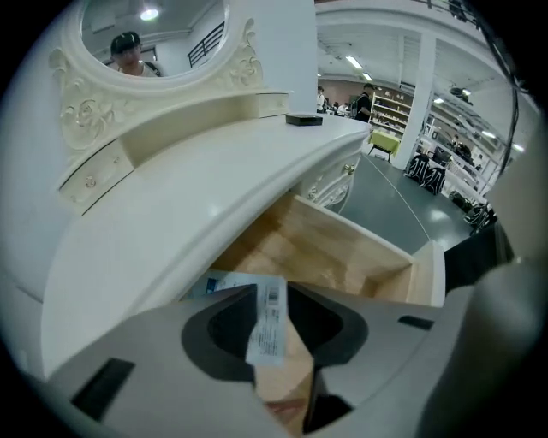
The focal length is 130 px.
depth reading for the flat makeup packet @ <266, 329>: 137 millimeters
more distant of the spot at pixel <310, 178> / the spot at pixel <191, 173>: the spot at pixel <310, 178>
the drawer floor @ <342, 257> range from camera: 174 millimeters
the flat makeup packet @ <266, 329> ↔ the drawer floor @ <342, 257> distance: 146 millimeters
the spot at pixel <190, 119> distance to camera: 286 millimeters
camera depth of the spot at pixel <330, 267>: 183 millimeters
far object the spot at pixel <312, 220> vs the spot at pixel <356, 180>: the spot at pixel <356, 180>
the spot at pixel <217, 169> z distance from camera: 126 millimeters
